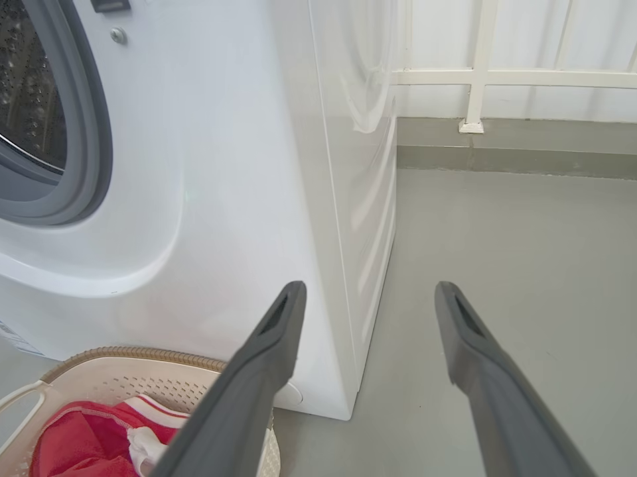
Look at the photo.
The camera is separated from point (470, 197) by 0.843 m.
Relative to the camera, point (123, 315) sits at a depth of 0.379 m.
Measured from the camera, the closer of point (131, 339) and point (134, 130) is point (134, 130).
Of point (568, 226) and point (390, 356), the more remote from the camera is point (568, 226).
